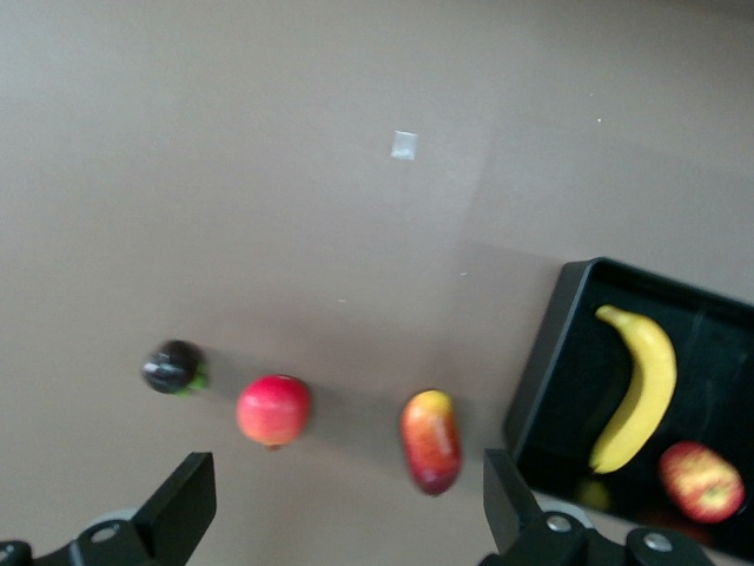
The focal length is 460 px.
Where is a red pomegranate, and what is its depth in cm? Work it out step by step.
Location: (273, 409)
Endpoints: (241, 392), (307, 425)
Size in pixels = √((307 - 241)² + (425 - 392)²) = 74 px
True size ≈ 8.3 cm
Depth = focal length × true size / size in pixels = 460 × 8.3 / 74 = 51.6 cm
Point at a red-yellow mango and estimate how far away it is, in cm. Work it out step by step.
Location: (430, 439)
Endpoints: (421, 393), (442, 492)
Size in pixels = √((442 - 421)² + (492 - 393)²) = 101 px
True size ≈ 11.2 cm
Depth = focal length × true size / size in pixels = 460 × 11.2 / 101 = 51.0 cm
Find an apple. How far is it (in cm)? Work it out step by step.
Location: (703, 481)
Endpoints: (675, 503), (724, 461)
Size in pixels = √((724 - 675)² + (503 - 461)²) = 65 px
True size ≈ 6.9 cm
Depth = focal length × true size / size in pixels = 460 × 6.9 / 65 = 48.8 cm
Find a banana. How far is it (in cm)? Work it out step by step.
Location: (636, 389)
Endpoints: (630, 460), (637, 313)
Size in pixels = √((637 - 630)² + (460 - 313)²) = 147 px
True size ≈ 16.6 cm
Depth = focal length × true size / size in pixels = 460 × 16.6 / 147 = 51.9 cm
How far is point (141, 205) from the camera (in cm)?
54.5
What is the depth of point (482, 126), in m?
0.508
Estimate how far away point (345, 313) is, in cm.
54.4
